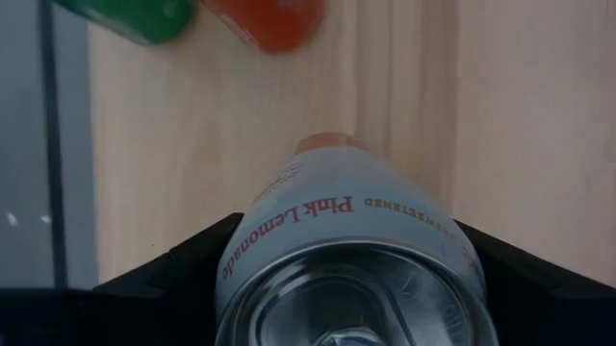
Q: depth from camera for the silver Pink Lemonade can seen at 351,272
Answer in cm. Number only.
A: 5.9
